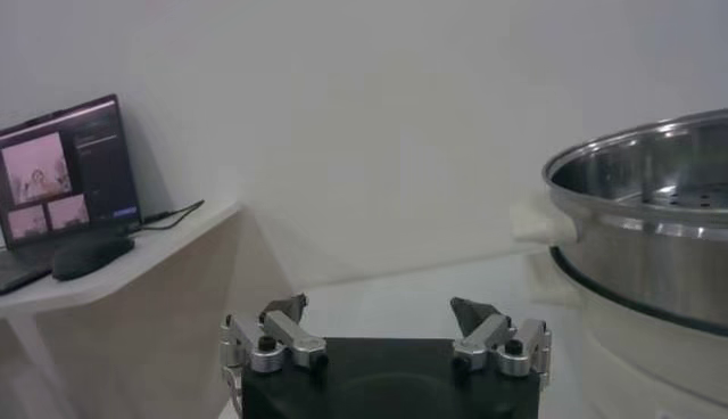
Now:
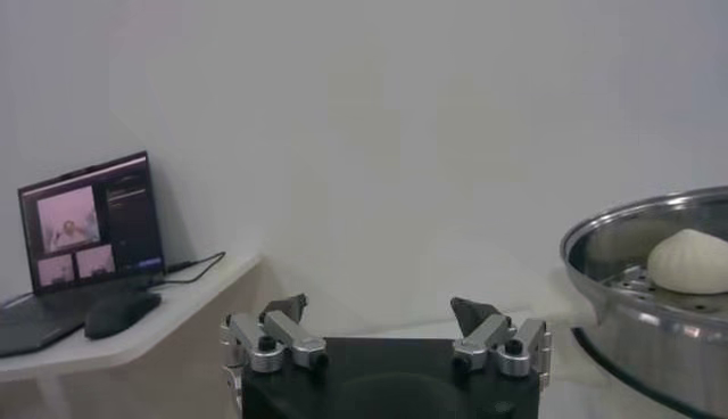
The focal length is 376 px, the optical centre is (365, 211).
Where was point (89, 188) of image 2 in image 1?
[56, 135]
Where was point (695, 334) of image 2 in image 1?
[678, 232]
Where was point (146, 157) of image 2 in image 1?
[115, 101]
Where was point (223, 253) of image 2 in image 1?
[202, 201]
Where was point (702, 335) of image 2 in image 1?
[685, 232]
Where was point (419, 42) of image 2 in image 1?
out of view
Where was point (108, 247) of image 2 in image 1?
[81, 197]
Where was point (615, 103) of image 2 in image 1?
[609, 36]
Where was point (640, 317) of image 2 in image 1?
[624, 224]
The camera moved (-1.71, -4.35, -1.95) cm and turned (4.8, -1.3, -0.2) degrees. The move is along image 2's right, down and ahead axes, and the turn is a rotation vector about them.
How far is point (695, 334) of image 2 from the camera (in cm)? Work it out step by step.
Match in image 1: (678, 232)
Lens distortion: small
With the camera's turn undone = (678, 232) rotated by (-4.8, 1.3, 0.2) degrees = (695, 266)
Shift in y = 266 - 334 = -68 px
Pixels from centre = 266 - 211 = 55 px
Depth = (focal length * move down - pixels from centre * move ahead) / shift = (376 * (-4.35) - 55 * (-1.95)) / (-68) = (-1635.6 - (-107.25)) / (-68) = -1528.35 / (-68) = 22.5 cm
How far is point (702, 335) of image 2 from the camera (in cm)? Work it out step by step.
Match in image 1: (685, 232)
Lens distortion: small
With the camera's turn undone = (685, 232) rotated by (-4.8, 1.3, 0.2) degrees = (703, 266)
Shift in y = 266 - 335 = -69 px
Pixels from centre = 266 - 211 = 55 px
Depth = (focal length * move down - pixels from centre * move ahead) / shift = (376 * (-4.35) - 55 * (-1.95)) / (-69) = (-1635.6 - (-107.25)) / (-69) = -1528.35 / (-69) = 22.1 cm
